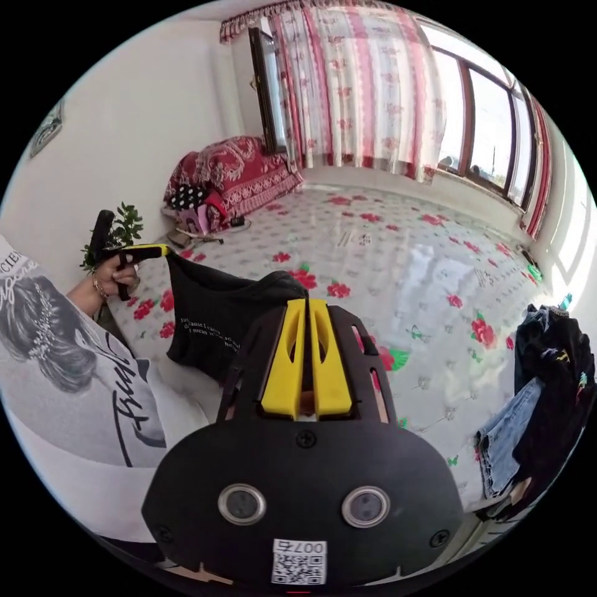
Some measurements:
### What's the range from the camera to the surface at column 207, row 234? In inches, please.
The distance between the lens and the surface at column 207, row 234 is 43.7 inches.

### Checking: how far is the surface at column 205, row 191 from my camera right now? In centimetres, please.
The surface at column 205, row 191 sits 107.1 centimetres from the camera.

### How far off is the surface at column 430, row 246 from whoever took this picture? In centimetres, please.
The camera is separated from the surface at column 430, row 246 by 84.9 centimetres.

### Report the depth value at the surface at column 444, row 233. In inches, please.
The surface at column 444, row 233 sits 38.0 inches from the camera.

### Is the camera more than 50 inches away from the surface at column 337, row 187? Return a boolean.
True

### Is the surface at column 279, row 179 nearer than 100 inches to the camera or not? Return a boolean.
True

